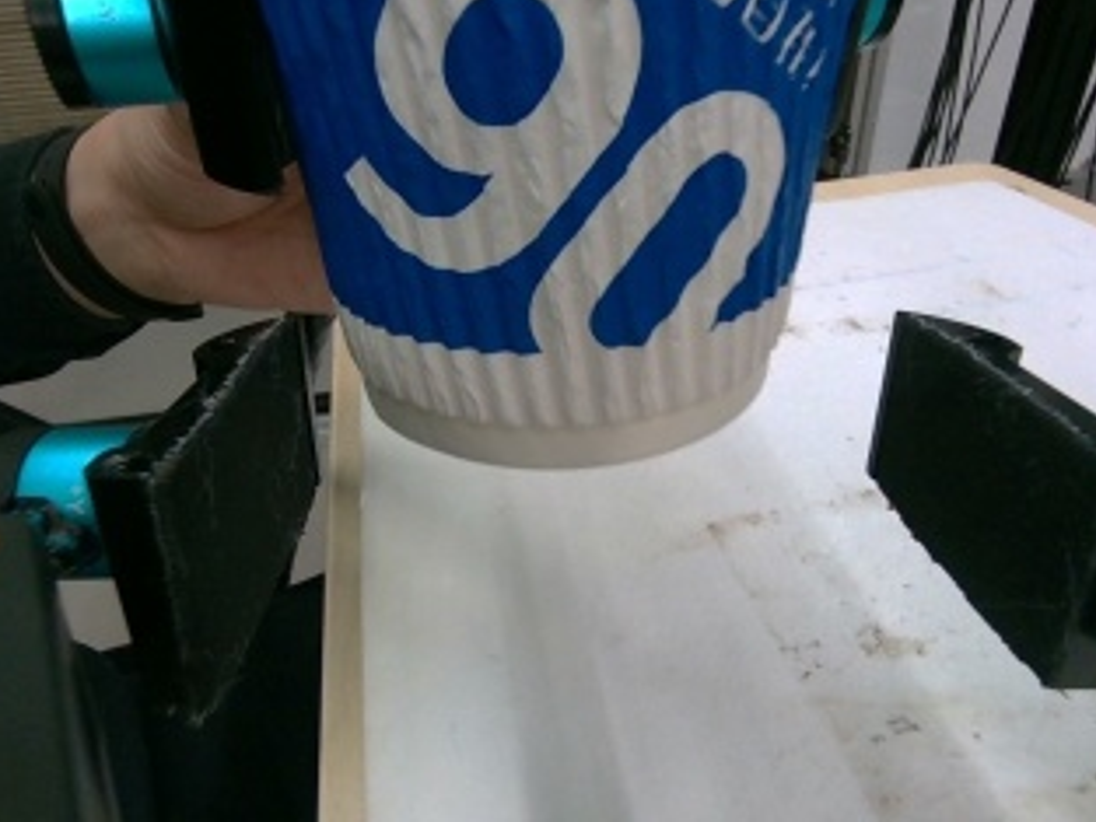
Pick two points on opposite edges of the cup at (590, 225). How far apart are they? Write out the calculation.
Actual size ≈ 5.2 cm
Opposite edges: (320, 225), (803, 225)
Apparent size = 803 − 320 = 483 px
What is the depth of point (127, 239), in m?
0.22
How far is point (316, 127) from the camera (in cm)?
7.2
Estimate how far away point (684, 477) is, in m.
0.33
